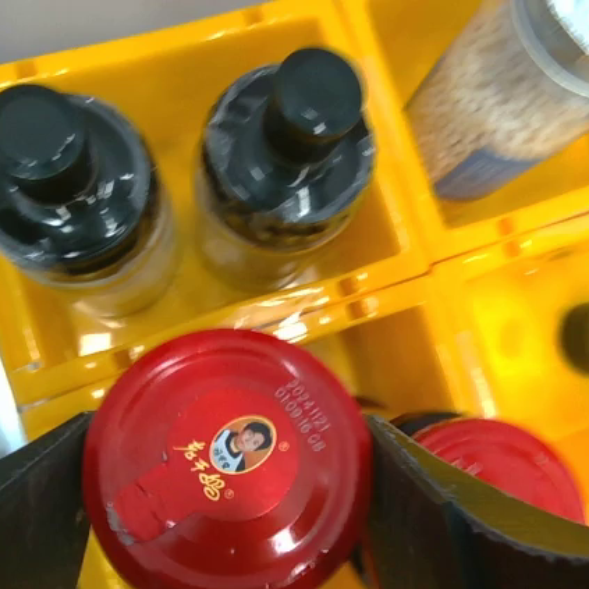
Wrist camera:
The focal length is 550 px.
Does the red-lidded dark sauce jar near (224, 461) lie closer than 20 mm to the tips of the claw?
No
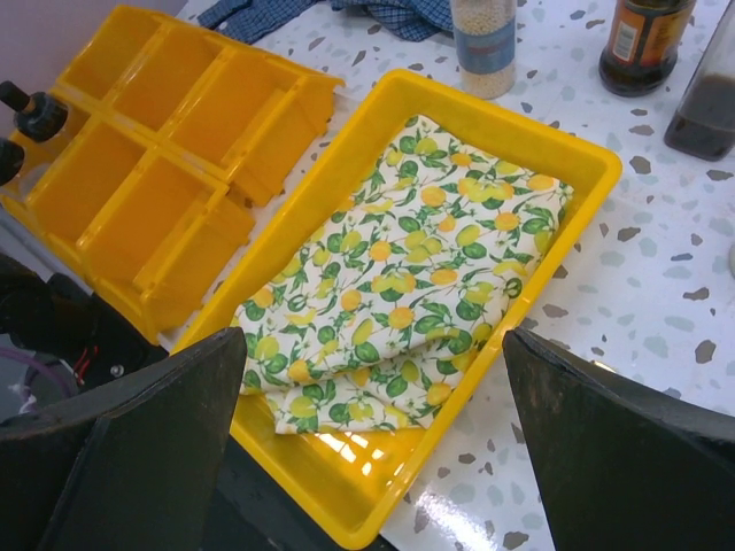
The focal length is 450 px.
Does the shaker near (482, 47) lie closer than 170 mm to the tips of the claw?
No
